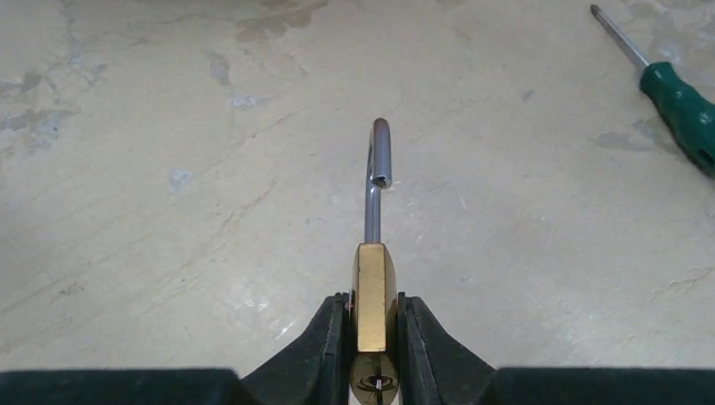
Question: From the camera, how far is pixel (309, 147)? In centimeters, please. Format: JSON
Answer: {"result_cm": 31.2}

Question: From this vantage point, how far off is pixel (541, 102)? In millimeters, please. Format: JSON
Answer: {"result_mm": 311}

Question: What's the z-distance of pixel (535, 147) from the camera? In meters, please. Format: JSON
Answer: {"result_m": 0.296}

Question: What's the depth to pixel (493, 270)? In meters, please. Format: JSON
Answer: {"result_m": 0.261}

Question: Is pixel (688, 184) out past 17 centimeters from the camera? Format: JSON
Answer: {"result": true}

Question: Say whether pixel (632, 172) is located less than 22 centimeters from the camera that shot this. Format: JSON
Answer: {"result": false}

